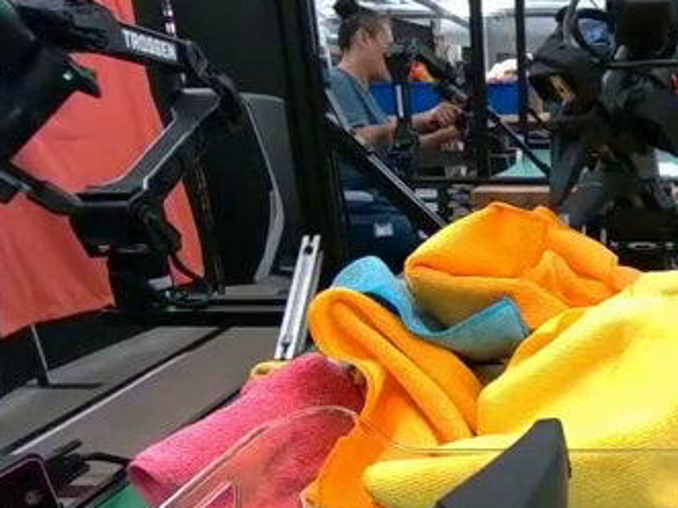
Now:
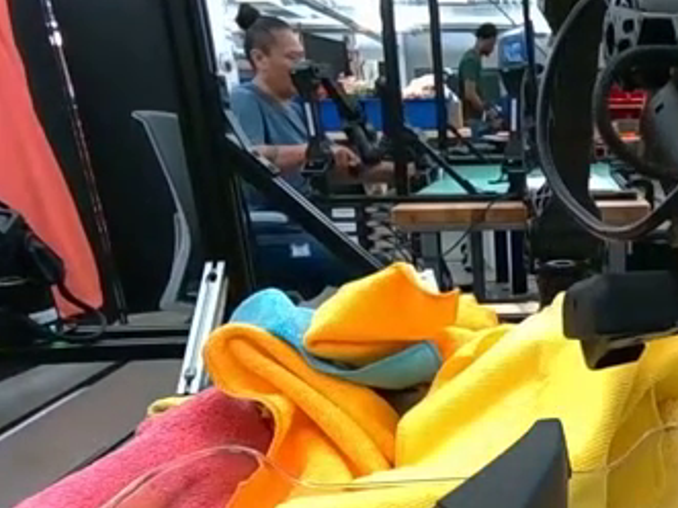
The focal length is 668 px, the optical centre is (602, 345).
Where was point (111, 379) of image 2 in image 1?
[214, 344]
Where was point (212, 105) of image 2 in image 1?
[314, 86]
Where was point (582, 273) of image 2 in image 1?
[662, 256]
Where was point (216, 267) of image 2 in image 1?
[312, 240]
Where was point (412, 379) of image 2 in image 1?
[496, 350]
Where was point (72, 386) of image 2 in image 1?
[179, 349]
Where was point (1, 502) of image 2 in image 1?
[126, 449]
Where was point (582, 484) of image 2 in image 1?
[661, 461]
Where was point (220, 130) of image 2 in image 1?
[320, 109]
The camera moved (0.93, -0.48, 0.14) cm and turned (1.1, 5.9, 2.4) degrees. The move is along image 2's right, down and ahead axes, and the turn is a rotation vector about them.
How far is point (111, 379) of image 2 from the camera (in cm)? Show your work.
Match in image 1: (214, 344)
Lens distortion: small
Corrected for the turn = (214, 344) rotated by (-1.1, -5.9, -2.4) degrees = (116, 376)
Parallax in x = 116 - 111 = 5 px, too small to triangulate
Depth by eye ≈ 68.4 cm
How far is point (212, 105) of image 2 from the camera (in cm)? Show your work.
Match in image 1: (314, 86)
Lens distortion: small
Corrected for the turn = (314, 86) rotated by (-1.1, -5.9, -2.4) degrees = (220, 102)
Parallax in x = 220 - 212 = 8 px, too small to triangulate
Depth by eye ≈ 66.4 cm
